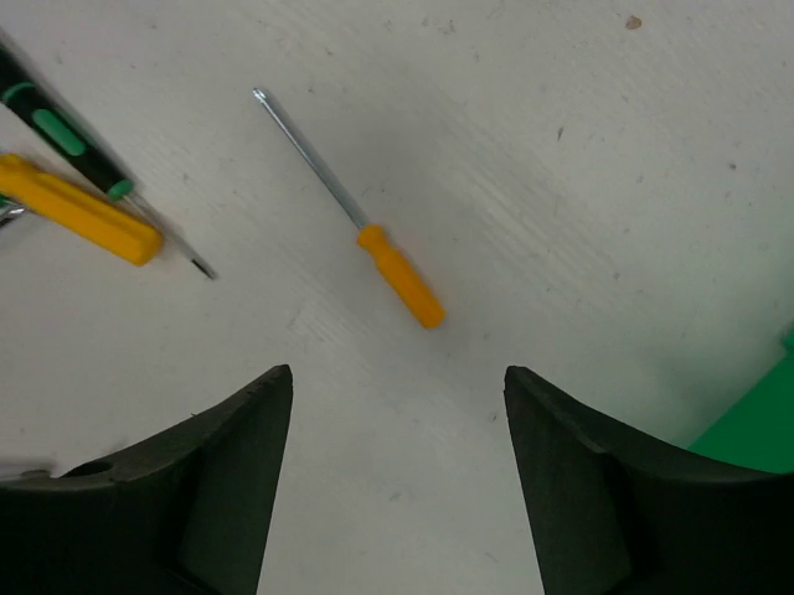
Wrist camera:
finger-to-orange-handled screwdriver at (392, 265) gap	0.07 metres
distance from fingertips to the yellow-handled screwdriver at (51, 197)	0.16 metres
